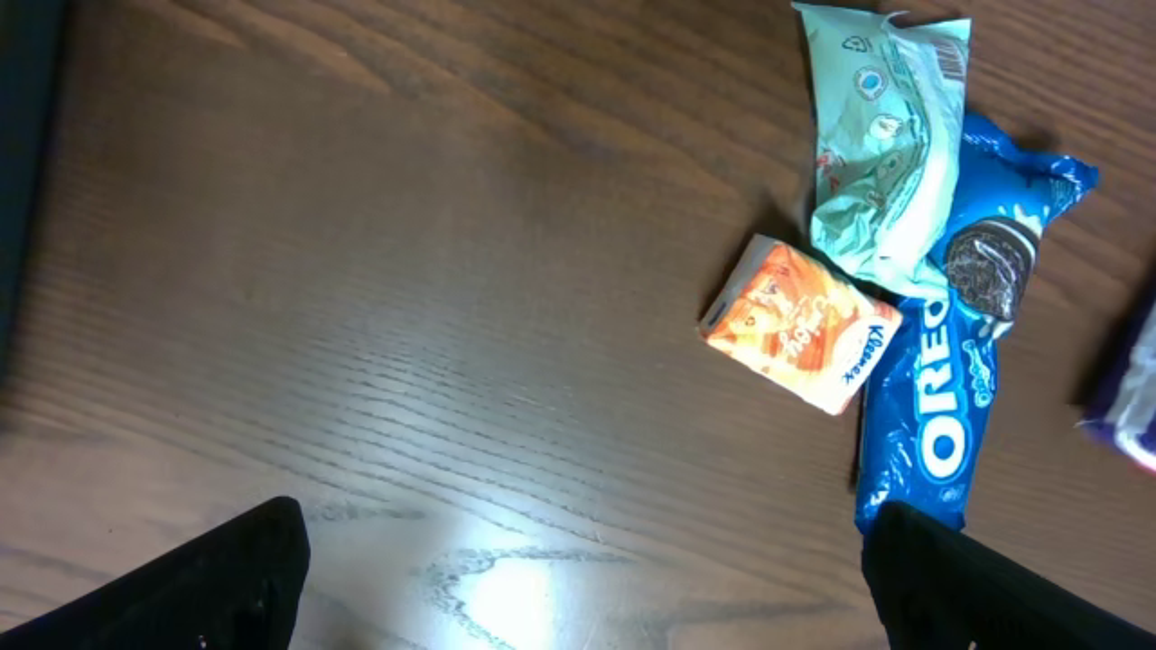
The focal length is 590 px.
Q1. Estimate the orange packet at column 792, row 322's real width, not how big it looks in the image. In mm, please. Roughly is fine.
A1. 52 mm

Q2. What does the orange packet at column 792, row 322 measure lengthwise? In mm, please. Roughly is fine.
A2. 73 mm

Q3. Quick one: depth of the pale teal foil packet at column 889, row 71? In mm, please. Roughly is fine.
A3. 228 mm

